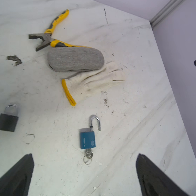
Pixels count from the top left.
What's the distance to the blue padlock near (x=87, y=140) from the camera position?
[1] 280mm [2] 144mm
[1] 280mm

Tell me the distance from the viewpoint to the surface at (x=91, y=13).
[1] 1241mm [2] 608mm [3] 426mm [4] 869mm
[3] 426mm

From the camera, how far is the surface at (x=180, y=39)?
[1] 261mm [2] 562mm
[2] 562mm

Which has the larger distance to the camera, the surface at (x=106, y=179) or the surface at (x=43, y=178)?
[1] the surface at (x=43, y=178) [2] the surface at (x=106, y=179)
[2] the surface at (x=106, y=179)

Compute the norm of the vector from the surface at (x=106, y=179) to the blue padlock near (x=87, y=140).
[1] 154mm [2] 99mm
[2] 99mm

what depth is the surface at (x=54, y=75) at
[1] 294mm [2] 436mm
[1] 294mm

